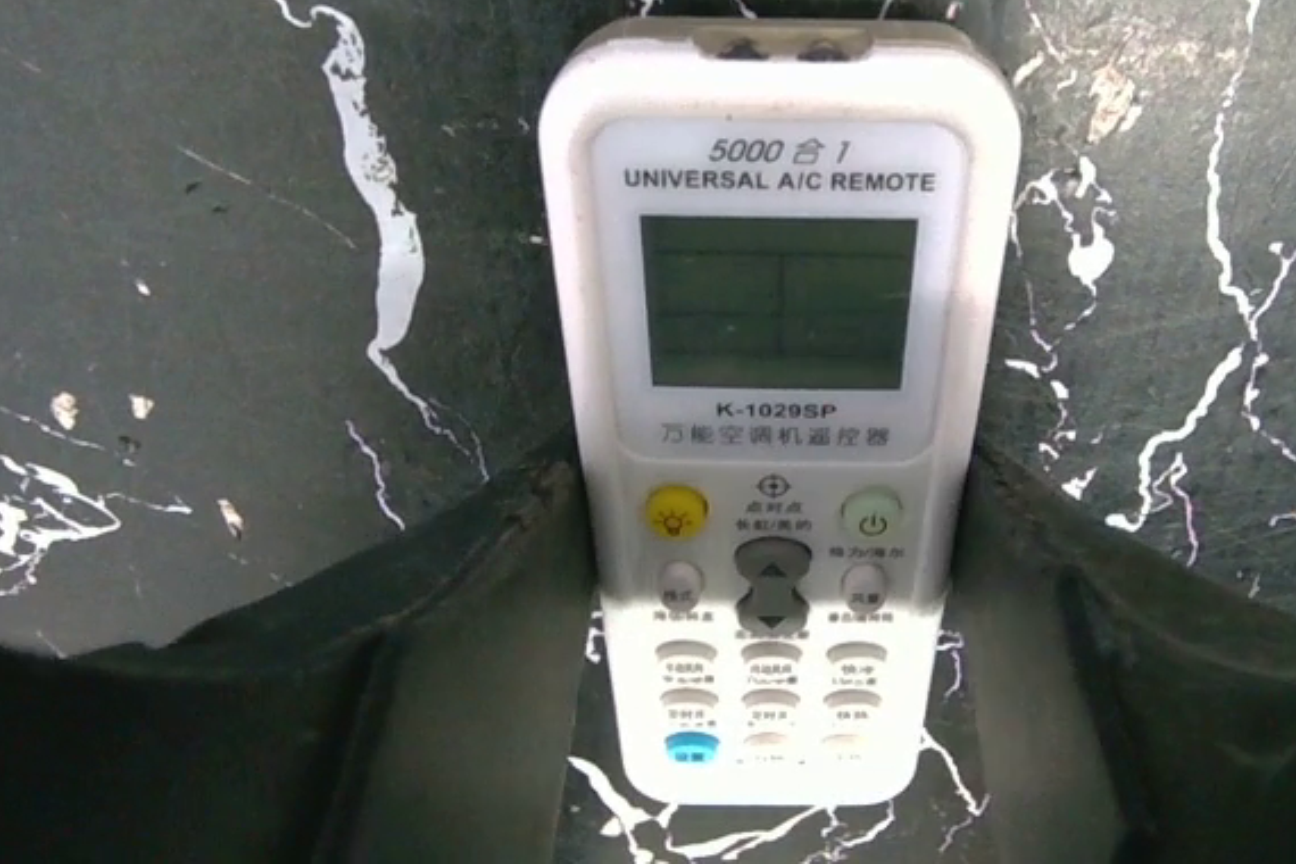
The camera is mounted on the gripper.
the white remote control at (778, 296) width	4.8 centimetres
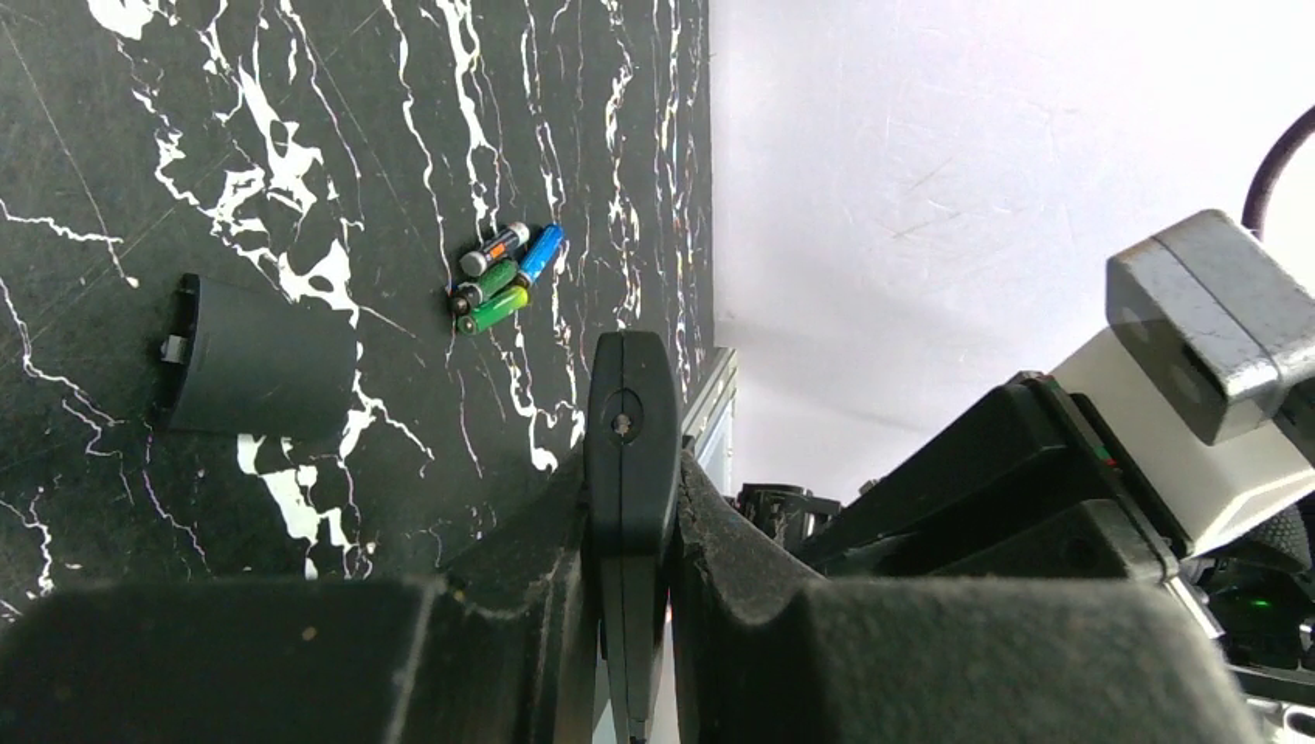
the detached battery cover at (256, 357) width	3.9 centimetres
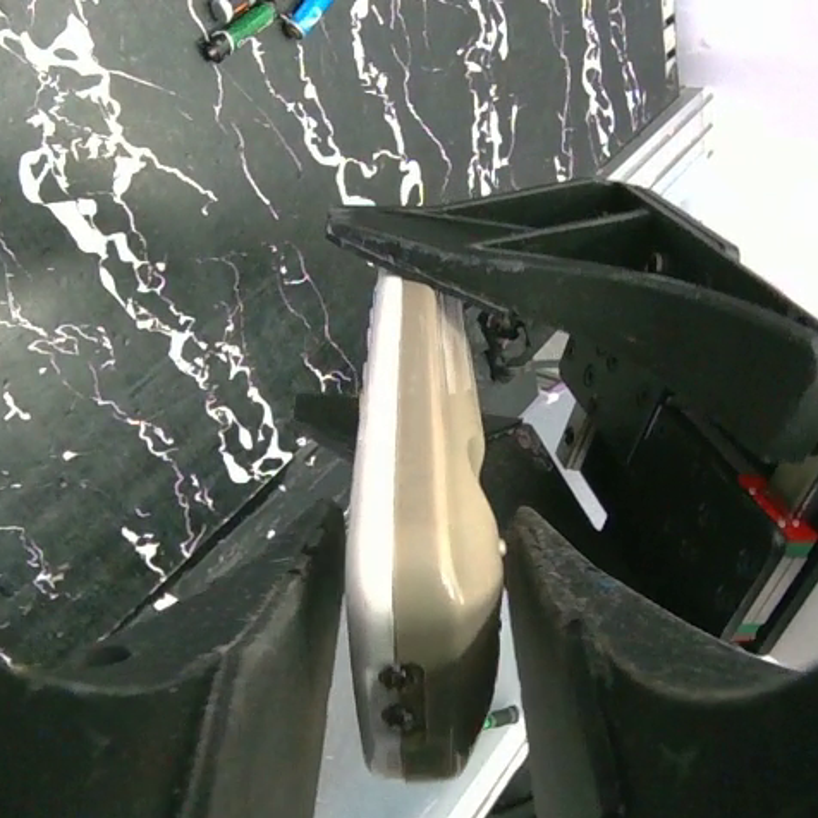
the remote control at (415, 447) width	2.4 centimetres
